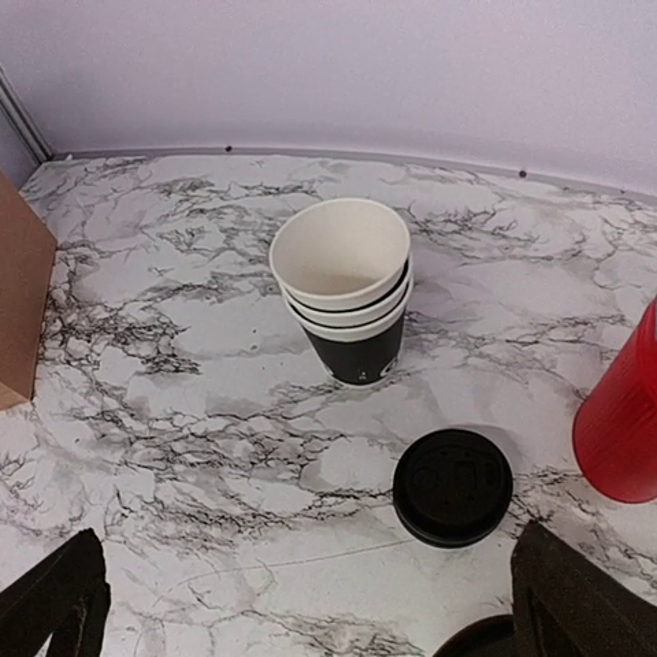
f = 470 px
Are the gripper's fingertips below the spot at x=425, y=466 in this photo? Yes.
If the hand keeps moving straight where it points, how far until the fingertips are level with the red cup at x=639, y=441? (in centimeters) Around 11.0 centimeters.
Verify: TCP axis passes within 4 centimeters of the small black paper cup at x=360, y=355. No.
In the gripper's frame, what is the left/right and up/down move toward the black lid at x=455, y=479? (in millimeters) 105 millimeters to the right, 145 millimeters down.
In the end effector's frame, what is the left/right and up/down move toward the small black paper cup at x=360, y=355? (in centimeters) 3.9 centimeters to the right, 7.6 centimeters down.
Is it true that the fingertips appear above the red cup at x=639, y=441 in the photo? No.
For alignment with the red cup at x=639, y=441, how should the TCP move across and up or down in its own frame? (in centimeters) 19.8 centimeters to the right, 7.3 centimeters down.
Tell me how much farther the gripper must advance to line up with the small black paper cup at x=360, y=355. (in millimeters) Around 226 millimeters.
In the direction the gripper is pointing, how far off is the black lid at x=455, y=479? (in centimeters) Around 16.7 centimeters.
